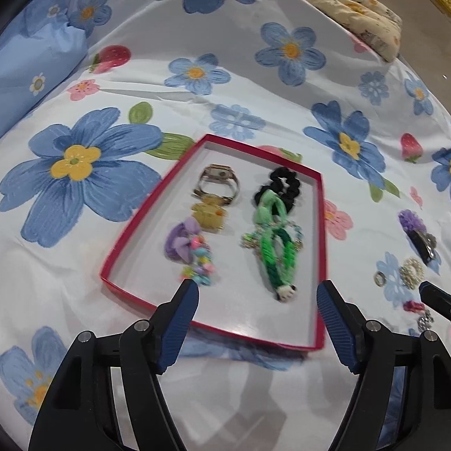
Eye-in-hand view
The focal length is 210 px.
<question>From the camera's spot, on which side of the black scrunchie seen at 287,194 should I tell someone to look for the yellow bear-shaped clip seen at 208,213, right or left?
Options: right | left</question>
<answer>left</answer>
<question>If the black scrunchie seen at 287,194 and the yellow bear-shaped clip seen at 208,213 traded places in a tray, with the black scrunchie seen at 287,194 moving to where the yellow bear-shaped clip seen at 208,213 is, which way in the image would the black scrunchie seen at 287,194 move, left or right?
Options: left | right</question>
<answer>left</answer>
